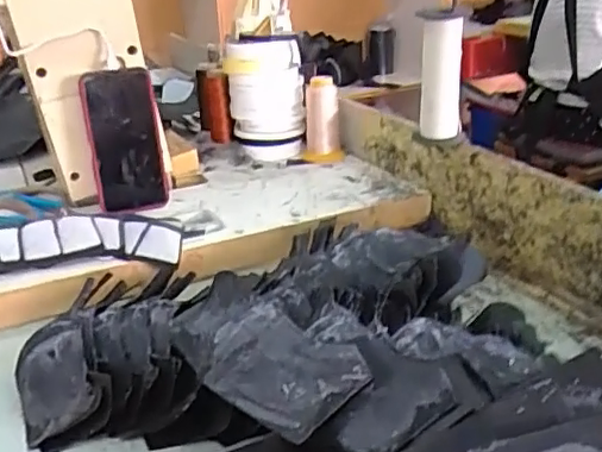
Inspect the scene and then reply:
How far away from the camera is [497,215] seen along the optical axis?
720 mm

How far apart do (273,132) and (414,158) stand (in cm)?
23.6

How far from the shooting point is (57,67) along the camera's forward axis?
2.533 feet

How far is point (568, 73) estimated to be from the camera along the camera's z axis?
5.721ft

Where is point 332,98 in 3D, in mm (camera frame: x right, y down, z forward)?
(44, -180, 954)

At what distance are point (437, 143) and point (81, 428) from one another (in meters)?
0.479

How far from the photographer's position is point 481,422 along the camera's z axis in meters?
0.389

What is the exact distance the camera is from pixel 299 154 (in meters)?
0.983

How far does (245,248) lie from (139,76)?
0.771ft

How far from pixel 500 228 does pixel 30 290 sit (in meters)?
0.483

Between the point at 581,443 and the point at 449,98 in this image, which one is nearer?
the point at 581,443

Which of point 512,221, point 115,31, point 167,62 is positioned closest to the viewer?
point 512,221

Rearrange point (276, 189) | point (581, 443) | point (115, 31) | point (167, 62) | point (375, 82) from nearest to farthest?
point (581, 443) < point (115, 31) < point (276, 189) < point (167, 62) < point (375, 82)

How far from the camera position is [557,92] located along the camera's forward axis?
1.783 metres

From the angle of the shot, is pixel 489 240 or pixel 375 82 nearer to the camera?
pixel 489 240

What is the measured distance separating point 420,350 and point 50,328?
1.001ft

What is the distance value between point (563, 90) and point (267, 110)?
112.6 centimetres

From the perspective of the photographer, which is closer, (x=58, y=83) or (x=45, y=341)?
(x=45, y=341)

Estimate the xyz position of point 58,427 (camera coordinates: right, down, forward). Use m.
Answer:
(-0.176, 0.147, 0.500)

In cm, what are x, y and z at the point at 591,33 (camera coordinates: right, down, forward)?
(73.3, -48.4, 169.8)

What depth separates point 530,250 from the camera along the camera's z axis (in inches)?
26.80

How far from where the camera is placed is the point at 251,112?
981 mm

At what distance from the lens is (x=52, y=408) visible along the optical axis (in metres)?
0.516
